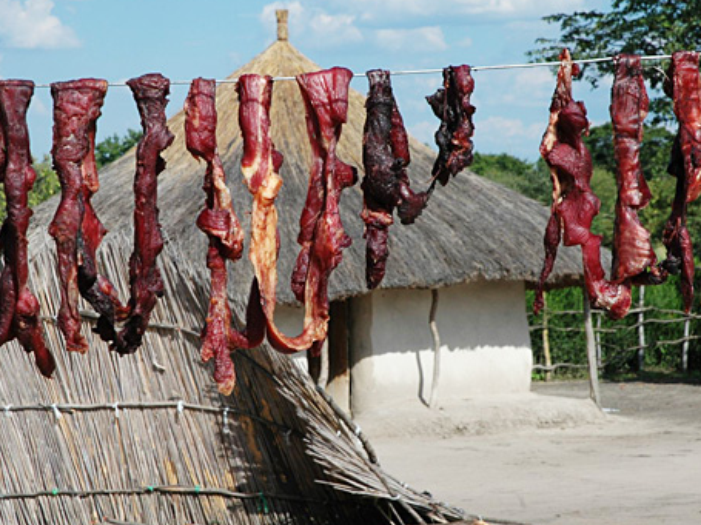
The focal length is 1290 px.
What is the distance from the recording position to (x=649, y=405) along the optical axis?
1907 centimetres

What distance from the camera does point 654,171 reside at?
1124 inches

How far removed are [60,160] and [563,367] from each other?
18.7 m

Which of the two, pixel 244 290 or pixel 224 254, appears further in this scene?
pixel 244 290

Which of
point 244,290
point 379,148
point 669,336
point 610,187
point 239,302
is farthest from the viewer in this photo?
point 610,187

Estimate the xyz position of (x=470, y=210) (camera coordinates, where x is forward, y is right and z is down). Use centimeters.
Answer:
(1740, 162, -71)

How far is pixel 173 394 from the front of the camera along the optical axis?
9205 millimetres

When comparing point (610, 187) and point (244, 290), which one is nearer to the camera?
point (244, 290)

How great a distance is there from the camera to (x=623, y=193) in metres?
5.56

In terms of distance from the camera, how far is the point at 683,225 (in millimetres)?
5652

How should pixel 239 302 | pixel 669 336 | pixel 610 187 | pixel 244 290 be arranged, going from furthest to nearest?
pixel 610 187 > pixel 669 336 > pixel 244 290 > pixel 239 302

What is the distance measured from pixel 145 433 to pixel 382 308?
24.5 ft

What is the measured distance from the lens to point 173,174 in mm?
17322

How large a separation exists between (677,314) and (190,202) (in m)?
10.8

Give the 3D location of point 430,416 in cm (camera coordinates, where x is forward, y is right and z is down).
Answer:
(1591, 99, 190)

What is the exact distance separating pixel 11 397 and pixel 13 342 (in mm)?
385

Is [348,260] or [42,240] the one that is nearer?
[42,240]

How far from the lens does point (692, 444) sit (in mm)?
14921

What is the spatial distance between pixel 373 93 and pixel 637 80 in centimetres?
112

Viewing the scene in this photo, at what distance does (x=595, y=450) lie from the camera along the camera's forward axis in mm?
14662

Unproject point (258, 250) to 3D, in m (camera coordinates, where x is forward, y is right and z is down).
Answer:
(5.57, -0.40, -0.05)

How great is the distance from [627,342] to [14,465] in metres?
16.5

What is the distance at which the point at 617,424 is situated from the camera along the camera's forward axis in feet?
55.3
